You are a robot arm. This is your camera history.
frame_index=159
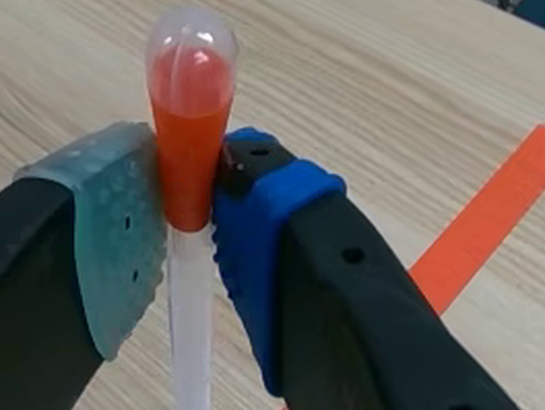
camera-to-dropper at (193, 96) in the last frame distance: 9.4 centimetres
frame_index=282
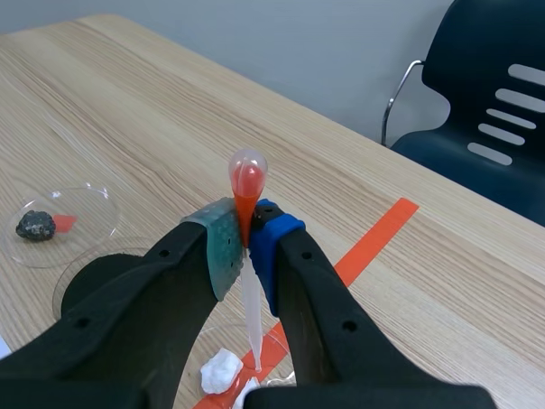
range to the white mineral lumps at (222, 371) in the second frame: 21.8 centimetres
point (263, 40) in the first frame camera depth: 39.2 centimetres
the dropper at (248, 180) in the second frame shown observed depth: 9.3 centimetres
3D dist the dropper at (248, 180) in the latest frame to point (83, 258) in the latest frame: 24.7 centimetres
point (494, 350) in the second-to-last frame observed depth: 28.7 centimetres
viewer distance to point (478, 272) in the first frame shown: 30.8 centimetres
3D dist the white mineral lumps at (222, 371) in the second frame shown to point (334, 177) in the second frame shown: 22.4 centimetres
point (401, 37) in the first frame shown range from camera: 39.5 centimetres
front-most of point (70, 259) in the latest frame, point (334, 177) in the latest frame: Point (70, 259) in the latest frame
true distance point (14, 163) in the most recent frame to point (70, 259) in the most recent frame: 15.5 centimetres
